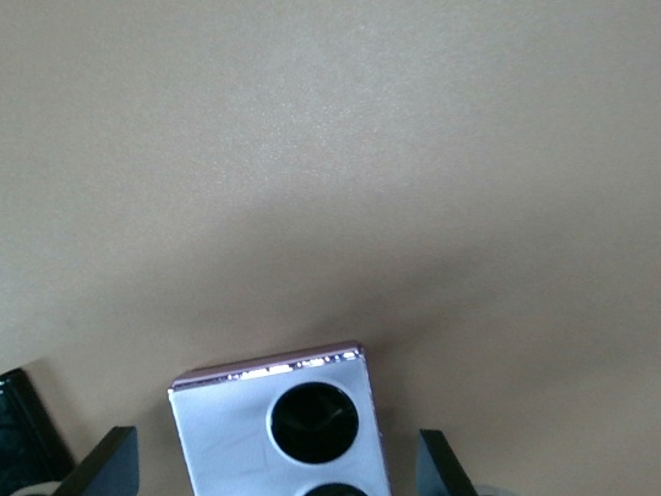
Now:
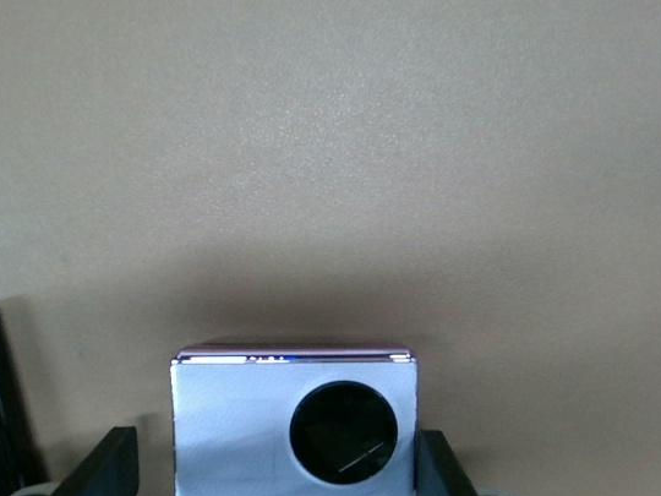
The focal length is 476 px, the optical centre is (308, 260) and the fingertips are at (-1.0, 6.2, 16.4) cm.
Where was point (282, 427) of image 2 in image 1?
[264, 426]
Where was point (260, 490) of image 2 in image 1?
[258, 479]
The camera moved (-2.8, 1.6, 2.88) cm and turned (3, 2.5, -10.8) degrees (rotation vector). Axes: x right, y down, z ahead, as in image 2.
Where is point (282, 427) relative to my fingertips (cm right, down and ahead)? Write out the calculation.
Same point in image 1: (264, 426)
Lens distortion: small
Without the rotation = (264, 426) rotated by (-3, -2.5, 10.8) degrees = (208, 442)
Disparity in x = 208 - 282 = -74 px
Pixels from centre = 208 - 308 = -100 px
Depth = (focal length · move right - pixels from centre · move ahead) / disparity = (476 · (-2.8) - (-100) · 2.88) / (-74) = (-1332.8 - (-288)) / (-74) = -1044.8 / (-74) = 14.1 cm
Right of the camera = (x - centre x) · depth / focal length = (282 - 308) · 14.1 / 476 = -0.8 cm
Down from the camera = (y - centre y) · depth / focal length = (427 - 260) · 14.1 / 476 = 4.9 cm
From the fingertips = (right, down, depth) - fingertips = (-0.8, 4.9, 14.1) - (-1.0, 6.2, 16.4) = (0.2, -1.3, -2.3) cm
Between the fingers? maybe
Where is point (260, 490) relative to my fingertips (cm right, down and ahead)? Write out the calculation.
Same point in image 1: (258, 479)
Lens distortion: small
Without the rotation = (258, 479) rotated by (-3, -2.5, 10.8) degrees = (191, 496)
Disparity in x = 191 - 260 = -69 px
Pixels from centre = 191 - 308 = -117 px
Depth = (focal length · move right - pixels from centre · move ahead) / disparity = (476 · (-2.8) - (-117) · 2.88) / (-69) = (-1332.8 - (-336.96)) / (-69) = -995.84 / (-69) = 14.4 cm
Right of the camera = (x - centre x) · depth / focal length = (260 - 308) · 14.4 / 476 = -1.5 cm
Down from the camera = (y - centre y) · depth / focal length = (490 - 260) · 14.4 / 476 = 7.0 cm
From the fingertips = (right, down, depth) - fingertips = (-1.5, 7.0, 14.4) - (-1.0, 6.2, 16.4) = (-0.5, 0.8, -2.0) cm
Between the fingers? yes
